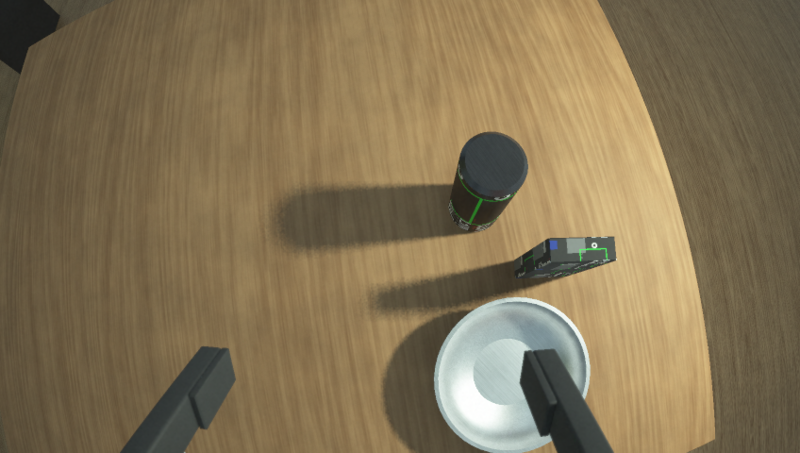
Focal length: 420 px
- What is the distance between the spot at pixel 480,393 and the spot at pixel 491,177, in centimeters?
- 22.1 cm.
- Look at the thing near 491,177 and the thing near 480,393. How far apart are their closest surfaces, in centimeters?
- 7.2 cm.
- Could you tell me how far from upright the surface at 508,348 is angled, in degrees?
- 90°.
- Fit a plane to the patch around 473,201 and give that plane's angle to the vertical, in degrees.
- 0°.
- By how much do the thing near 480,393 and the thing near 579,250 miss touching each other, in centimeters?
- 2.2 cm.
